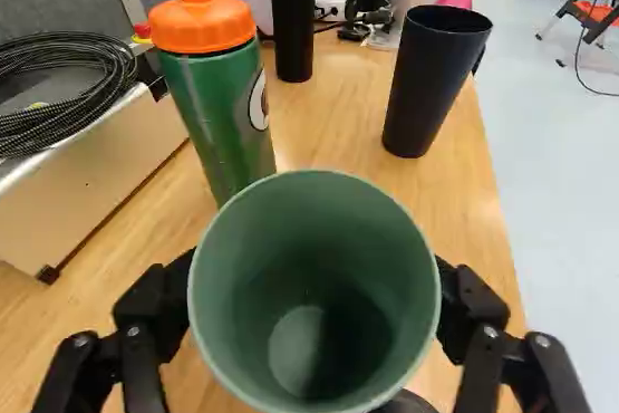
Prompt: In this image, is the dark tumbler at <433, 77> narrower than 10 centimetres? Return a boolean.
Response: True

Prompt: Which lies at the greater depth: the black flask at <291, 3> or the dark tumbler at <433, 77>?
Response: black flask

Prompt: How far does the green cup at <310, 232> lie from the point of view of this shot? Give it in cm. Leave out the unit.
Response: 15.6

